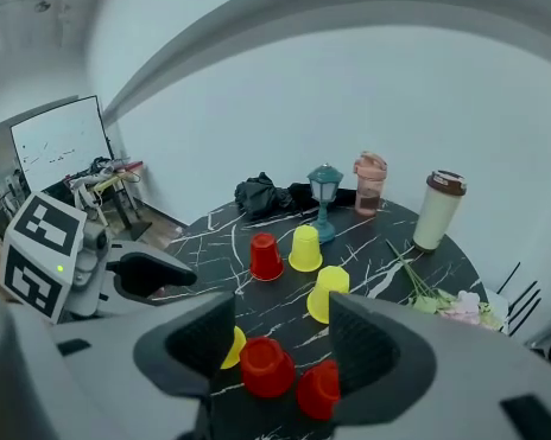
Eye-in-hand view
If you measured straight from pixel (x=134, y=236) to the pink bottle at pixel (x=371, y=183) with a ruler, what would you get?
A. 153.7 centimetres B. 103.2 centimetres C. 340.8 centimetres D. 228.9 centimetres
D
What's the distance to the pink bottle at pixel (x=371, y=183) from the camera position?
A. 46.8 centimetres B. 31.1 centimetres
A
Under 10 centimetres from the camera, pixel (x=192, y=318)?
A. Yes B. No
A
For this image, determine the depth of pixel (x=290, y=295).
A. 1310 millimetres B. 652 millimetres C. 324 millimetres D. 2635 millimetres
C
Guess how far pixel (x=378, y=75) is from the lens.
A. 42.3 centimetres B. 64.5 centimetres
A
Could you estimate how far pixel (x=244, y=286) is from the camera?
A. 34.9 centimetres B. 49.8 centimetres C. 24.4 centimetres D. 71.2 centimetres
A
